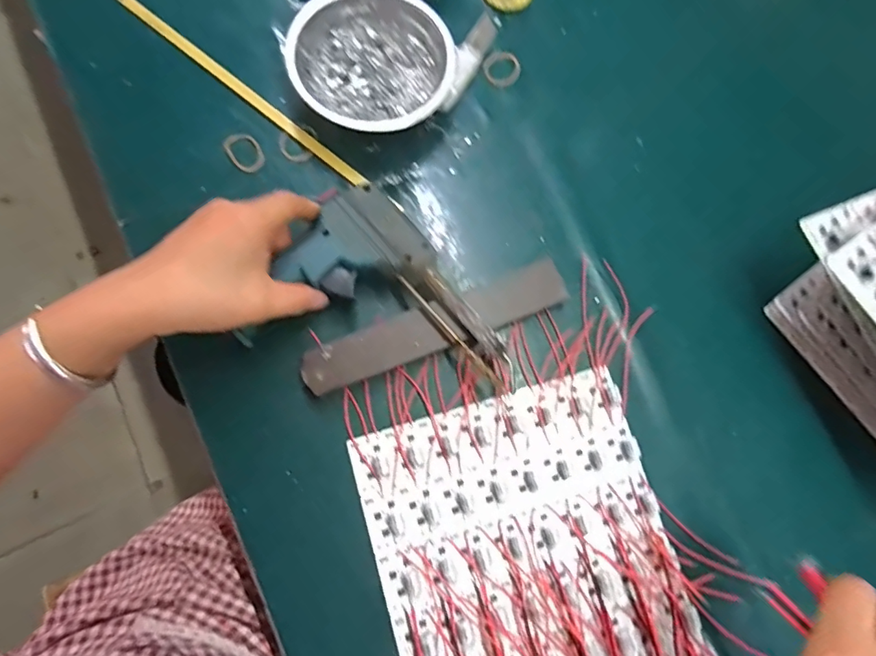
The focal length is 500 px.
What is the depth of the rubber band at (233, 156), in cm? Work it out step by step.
Opposite edges: (231, 134), (256, 172)
Physical span ~ 3.6 cm
Span in pixels = sqrt((256 - 231)**2 + (172 - 134)**2) = 45 px
Depth = focal length * physical span / span in pixels = 500 * 3.6 / 45 = 40.0 cm
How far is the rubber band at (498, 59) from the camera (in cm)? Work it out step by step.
Opposite edges: (482, 69), (521, 70)
Physical span ~ 3.4 cm
Span in pixels = sqrt((521 - 482)**2 + (70 - 69)**2) = 39 px
Depth = focal length * physical span / span in pixels = 500 * 3.4 / 39 = 43.6 cm
